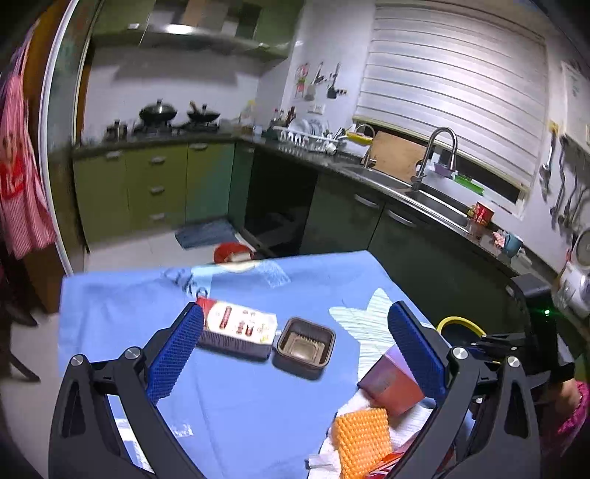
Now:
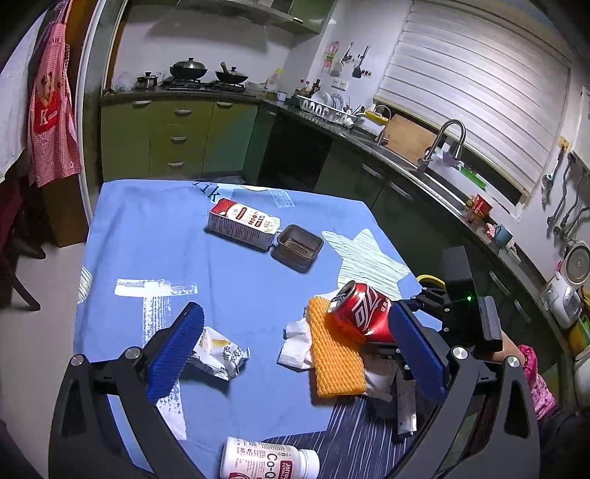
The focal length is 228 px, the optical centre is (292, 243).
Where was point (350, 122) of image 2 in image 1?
[333, 148]
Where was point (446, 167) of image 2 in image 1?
[440, 178]
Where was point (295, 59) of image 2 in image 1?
[266, 88]
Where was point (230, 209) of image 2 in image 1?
[211, 313]
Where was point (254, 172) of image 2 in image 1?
[240, 215]
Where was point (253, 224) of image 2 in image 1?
[242, 332]
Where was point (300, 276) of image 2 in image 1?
[313, 385]
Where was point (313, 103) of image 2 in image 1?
[292, 133]
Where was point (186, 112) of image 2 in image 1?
[160, 160]
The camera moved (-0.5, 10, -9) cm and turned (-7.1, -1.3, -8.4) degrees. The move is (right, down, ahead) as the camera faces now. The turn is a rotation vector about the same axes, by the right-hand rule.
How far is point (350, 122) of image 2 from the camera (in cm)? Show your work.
Match in image 1: (333, 148)
Lens distortion: too large to triangulate
Estimated depth: about 151.0 cm
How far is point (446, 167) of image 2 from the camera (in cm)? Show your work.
Match in image 1: (440, 178)
Lens distortion: too large to triangulate
Estimated depth: about 118.2 cm
